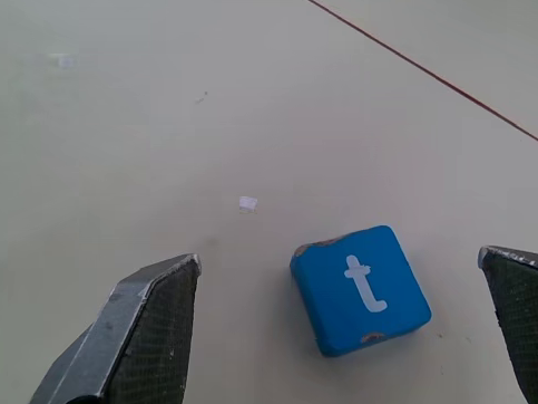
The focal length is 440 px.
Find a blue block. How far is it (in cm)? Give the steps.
Position in the image: (363, 299)
Edges: (341, 236), (379, 341)
Span in the image = √((379 − 341)² + (341 − 236)²) = 112 px
True span ≈ 3.0 cm
Distance = focal length × true span / span in the image = 440 × 3.0 / 112 = 11.8 cm
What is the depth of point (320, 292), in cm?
11.5
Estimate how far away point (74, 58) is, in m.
0.16
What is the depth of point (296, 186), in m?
0.14
